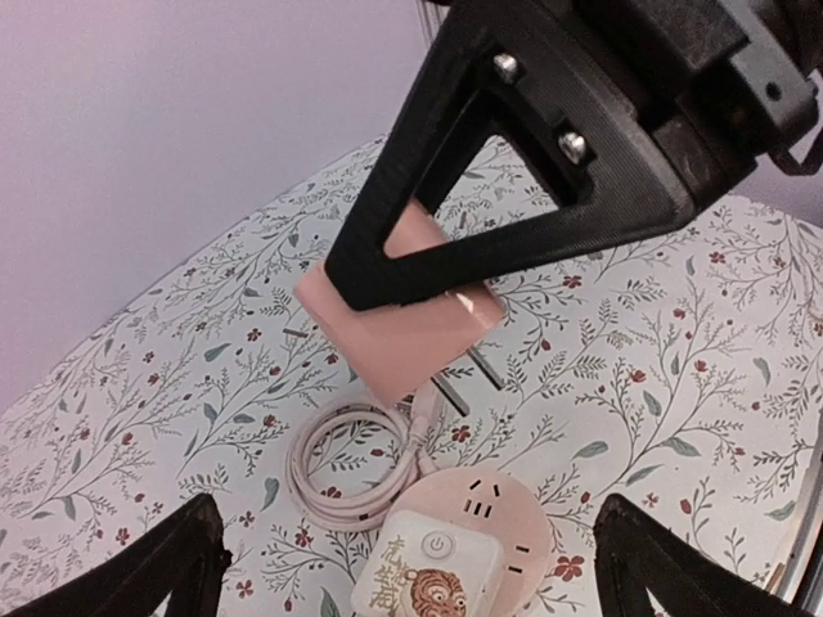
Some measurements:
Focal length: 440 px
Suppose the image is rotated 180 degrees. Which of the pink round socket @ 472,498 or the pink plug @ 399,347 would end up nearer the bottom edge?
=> the pink plug
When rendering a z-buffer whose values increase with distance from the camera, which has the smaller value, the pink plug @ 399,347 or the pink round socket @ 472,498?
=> the pink plug
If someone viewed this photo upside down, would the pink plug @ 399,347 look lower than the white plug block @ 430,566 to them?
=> yes
